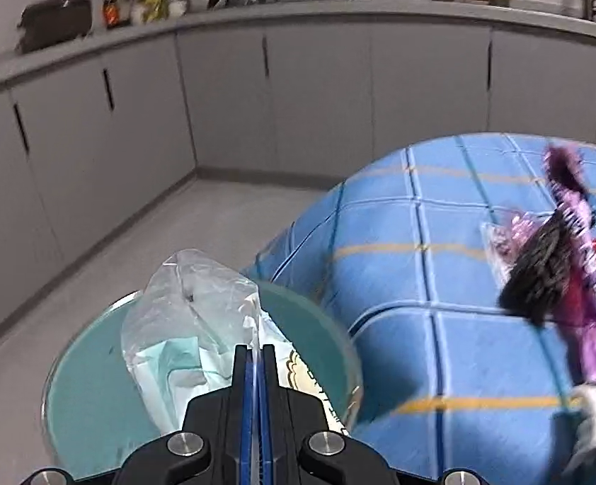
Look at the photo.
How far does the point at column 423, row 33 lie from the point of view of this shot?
132.1 centimetres
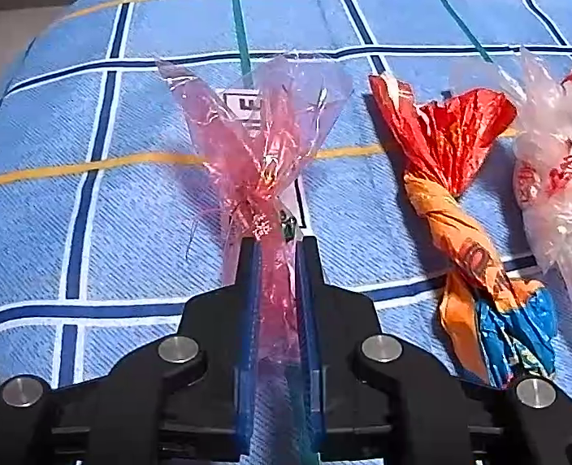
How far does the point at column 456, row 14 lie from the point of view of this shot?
31.9 centimetres
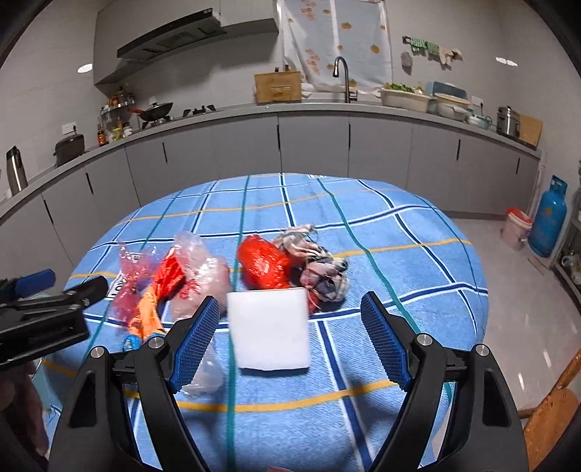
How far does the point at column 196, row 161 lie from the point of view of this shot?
137.7 centimetres
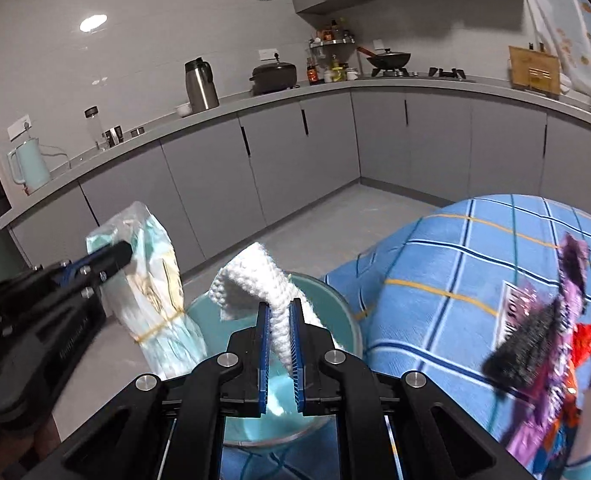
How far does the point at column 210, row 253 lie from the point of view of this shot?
130.5 centimetres
